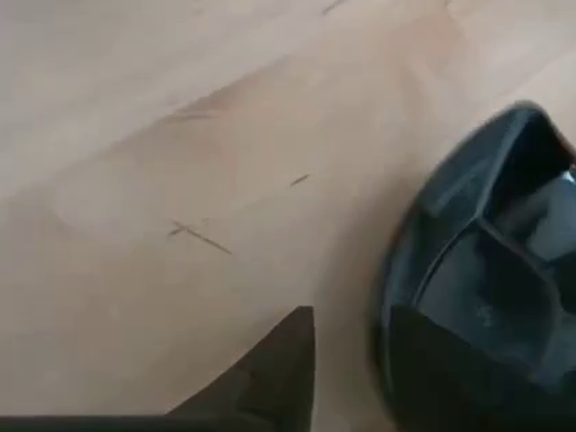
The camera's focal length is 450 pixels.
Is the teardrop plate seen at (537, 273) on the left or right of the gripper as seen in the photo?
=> right
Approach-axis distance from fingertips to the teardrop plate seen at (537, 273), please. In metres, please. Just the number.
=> 0.012
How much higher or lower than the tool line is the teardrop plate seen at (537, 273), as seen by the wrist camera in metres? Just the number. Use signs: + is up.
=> +0.008
